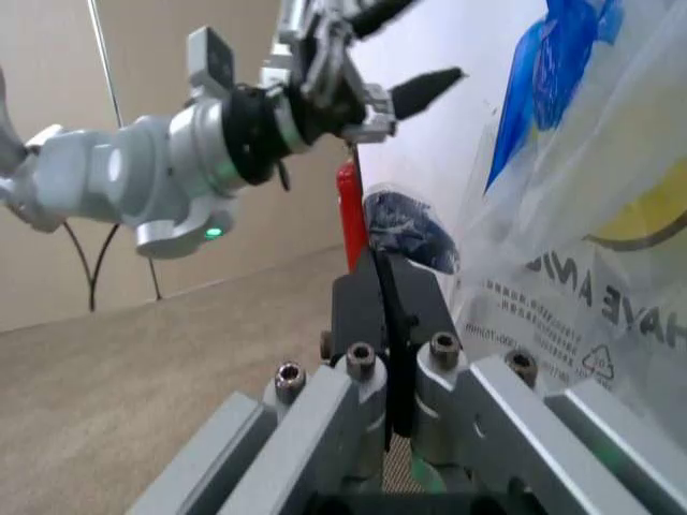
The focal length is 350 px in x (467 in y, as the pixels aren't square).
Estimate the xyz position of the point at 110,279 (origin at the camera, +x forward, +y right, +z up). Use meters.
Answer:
(2.092, -1.403, -0.099)

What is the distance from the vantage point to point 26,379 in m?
1.460

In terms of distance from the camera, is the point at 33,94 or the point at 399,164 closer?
the point at 399,164

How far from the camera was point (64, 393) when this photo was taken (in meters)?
1.274

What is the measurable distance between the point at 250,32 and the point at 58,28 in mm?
1016

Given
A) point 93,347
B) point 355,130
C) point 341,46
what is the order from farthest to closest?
point 93,347, point 355,130, point 341,46

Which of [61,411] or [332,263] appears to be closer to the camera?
[61,411]

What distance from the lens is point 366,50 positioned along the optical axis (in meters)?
0.848

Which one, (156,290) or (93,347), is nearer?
(93,347)

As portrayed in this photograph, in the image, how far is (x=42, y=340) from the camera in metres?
1.893

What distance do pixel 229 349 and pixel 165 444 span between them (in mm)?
438

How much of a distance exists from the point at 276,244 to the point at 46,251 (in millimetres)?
1317

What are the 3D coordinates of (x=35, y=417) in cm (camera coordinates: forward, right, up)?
(115.9, -103.1, -40.7)

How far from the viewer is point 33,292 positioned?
200.8 cm

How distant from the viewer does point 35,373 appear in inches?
59.21

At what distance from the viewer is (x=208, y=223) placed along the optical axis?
1.057 ft

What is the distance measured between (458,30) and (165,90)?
197.4 centimetres

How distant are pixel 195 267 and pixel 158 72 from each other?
0.887 metres

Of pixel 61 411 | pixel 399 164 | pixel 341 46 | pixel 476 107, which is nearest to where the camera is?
pixel 341 46

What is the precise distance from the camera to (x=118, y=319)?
1.977m

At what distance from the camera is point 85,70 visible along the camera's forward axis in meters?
1.925

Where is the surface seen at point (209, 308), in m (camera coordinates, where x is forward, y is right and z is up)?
(1.808, -0.683, -0.197)

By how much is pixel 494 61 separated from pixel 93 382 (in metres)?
1.511
